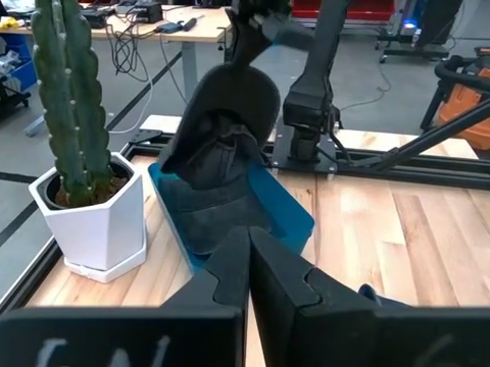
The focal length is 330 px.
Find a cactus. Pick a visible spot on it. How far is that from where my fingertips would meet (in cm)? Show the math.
Where the fingertips would meet: pixel (249, 244), depth ≈ 11.0 cm
Cactus: pixel (65, 59), depth ≈ 32.3 cm
Forward = object depth - fingertip depth = 32.3 - 11.0 = 21.3 cm
Right of the fingertips ≈ -16.1 cm
Down from the fingertips ≈ -14.5 cm
Straight-line distance = √(forward² + right² + down²) = √(21.3² + (-16.1)² + (-14.5)²) = 30.4 cm
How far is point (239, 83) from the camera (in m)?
0.457
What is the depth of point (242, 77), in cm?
45.3
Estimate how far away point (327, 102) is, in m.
0.585
